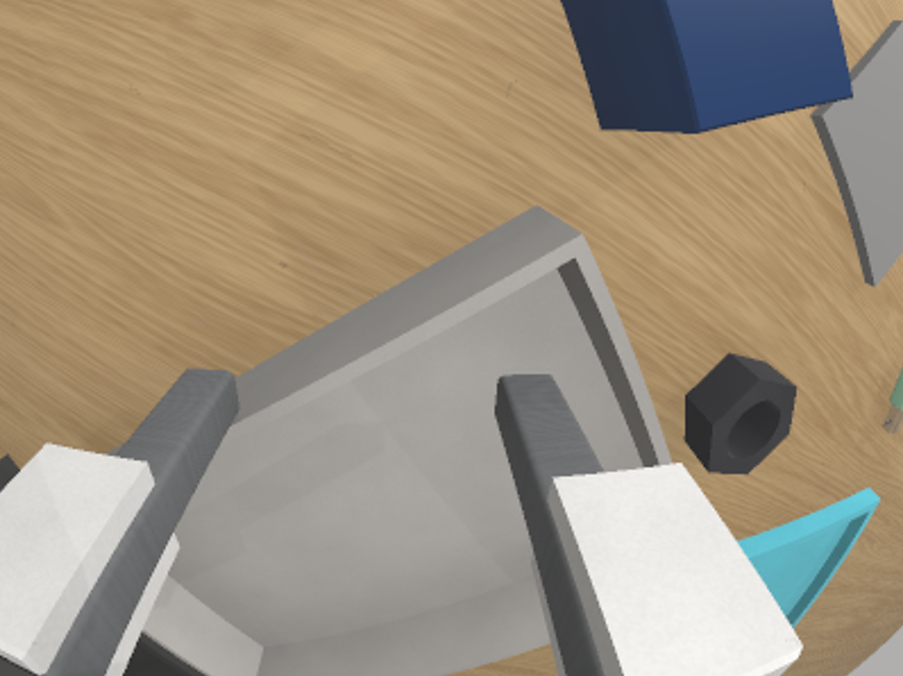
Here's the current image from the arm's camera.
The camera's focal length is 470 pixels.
Query: How far does the tray located at (813, 559) sit to either side of the jaws (centimetres)? Use a full sentence.
Result: The lateral offset of the tray located at (813, 559) from the gripper fingertips is 27.3 centimeters to the right.
Query: How far apart are the jaw tips and the nut located at (724, 404) (centimetres)? Use a full sentence.
Result: The separation between the fingertips and the nut located at (724, 404) measures 11.7 centimeters.
Query: How far off is the tile located at (885, 150) from whoever took this picture (centimetres)? Use a full sentence.
Result: The distance from the camera to the tile located at (885, 150) is 10.7 centimeters.
Query: What's the along-axis gap between the gripper tips and the tray located at (398, 477) (centimetres)? Use a full sentence.
Result: Moving straight along its axis, the tool tip reaches the level of the tray located at (398, 477) after 2.8 centimeters.
Query: Figure out if the end effector must move up or down in its own image frame to point at the block located at (699, 5). Use a full sentence.
Result: In the wrist camera image, pointing straight at the block located at (699, 5) requires the gripper to move up.
Query: Give the horizontal offset in the image from the fingertips to the tray located at (398, 477). (Unit: centimetres) Use a full sentence.
Result: Compared with the fingertips, the tray located at (398, 477) sits off to the side by 0.7 centimeters to the right.
